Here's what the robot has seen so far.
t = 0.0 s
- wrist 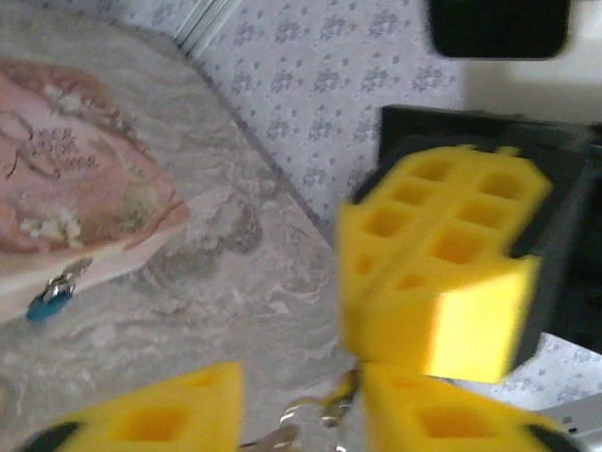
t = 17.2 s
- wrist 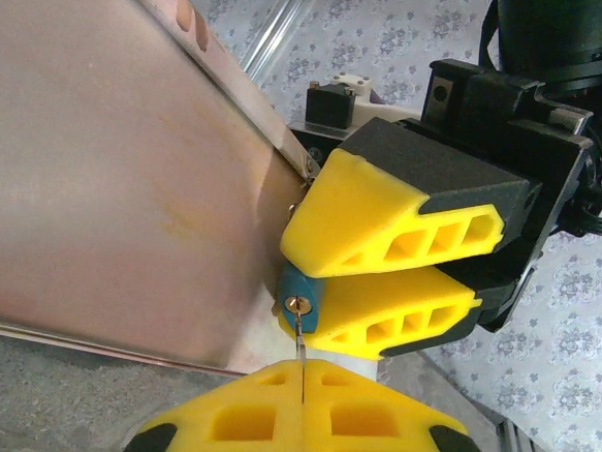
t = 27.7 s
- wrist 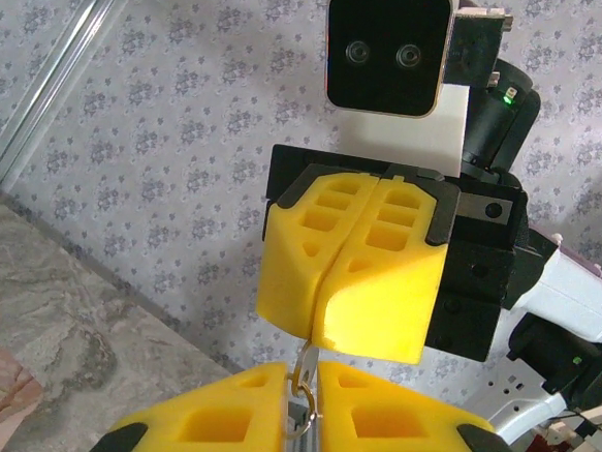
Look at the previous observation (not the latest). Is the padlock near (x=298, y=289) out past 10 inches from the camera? no
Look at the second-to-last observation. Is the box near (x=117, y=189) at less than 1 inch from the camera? no
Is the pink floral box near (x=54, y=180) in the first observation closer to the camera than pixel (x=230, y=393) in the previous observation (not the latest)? no
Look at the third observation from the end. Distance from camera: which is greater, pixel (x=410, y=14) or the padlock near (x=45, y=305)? pixel (x=410, y=14)
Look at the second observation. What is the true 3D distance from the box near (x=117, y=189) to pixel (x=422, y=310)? 3.9 inches
